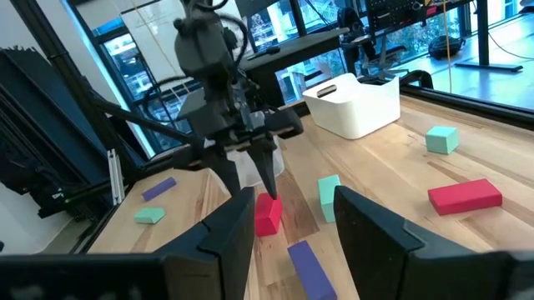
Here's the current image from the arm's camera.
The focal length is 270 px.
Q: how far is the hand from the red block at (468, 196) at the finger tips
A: Something like 26.9 centimetres.
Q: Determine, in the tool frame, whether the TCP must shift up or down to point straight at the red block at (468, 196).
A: For pointing at the red block at (468, 196), the required vertical shift in the gripper's own frame is down.
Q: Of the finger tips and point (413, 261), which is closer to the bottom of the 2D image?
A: Point (413, 261) is closer to the bottom edge than the finger tips.
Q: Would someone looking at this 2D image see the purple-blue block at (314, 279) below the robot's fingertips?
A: Yes.
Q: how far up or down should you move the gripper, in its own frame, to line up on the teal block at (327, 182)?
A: In the tool frame, the vertical correction needed to align with the teal block at (327, 182) is 11.5 centimetres down.
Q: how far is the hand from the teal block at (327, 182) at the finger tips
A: Something like 27.0 centimetres.
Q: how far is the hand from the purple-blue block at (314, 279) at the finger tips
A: Something like 18.8 centimetres.
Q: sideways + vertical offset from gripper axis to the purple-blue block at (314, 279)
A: It's 3.0 centimetres to the right and 15.3 centimetres down in the gripper's frame.
